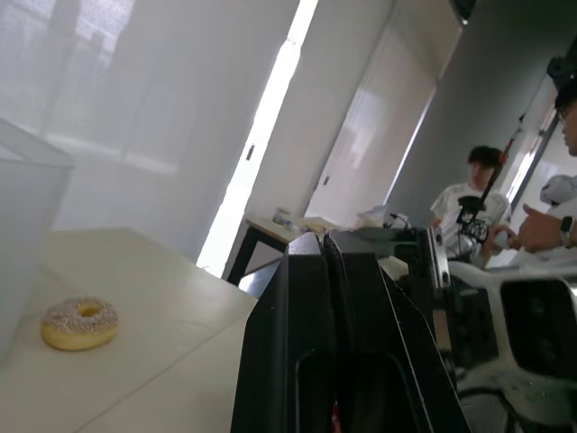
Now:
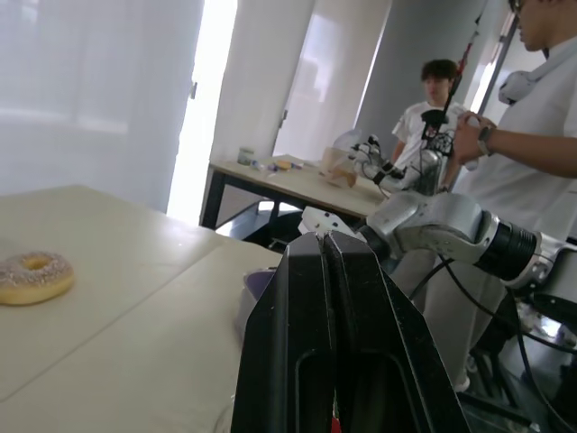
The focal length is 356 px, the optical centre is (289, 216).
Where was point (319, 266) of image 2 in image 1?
on the gripper
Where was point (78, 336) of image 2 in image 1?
[116, 392]
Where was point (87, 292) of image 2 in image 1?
[127, 345]
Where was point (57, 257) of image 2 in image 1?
[107, 306]
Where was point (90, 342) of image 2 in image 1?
[127, 401]
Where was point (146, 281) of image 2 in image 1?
[182, 340]
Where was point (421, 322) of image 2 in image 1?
on the gripper
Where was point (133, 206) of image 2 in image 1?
[175, 256]
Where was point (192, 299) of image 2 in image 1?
[223, 366]
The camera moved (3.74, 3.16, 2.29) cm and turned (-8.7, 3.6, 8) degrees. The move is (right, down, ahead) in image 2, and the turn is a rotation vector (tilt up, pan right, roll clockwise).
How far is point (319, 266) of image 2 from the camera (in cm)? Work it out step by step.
In image 1: it moves with the camera, so can't triangulate
Estimated depth ≈ 7.2 cm
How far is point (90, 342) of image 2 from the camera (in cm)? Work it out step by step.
In image 1: (127, 401)
Lens distortion: small
Without the rotation = (127, 401) rotated by (8.7, -3.6, -8) degrees = (134, 362)
Parallax in x = 134 − 90 = 44 px
Pixels from centre = 134 − 289 = -155 px
Depth = (focal length × move right − pixels from centre × move ahead) ÷ parallax = (356 × 3.74 − (-155) × 2.29) ÷ 44 = (1331.44 − (-354.95)) ÷ 44 = 1686.39 ÷ 44 = 38.3 cm
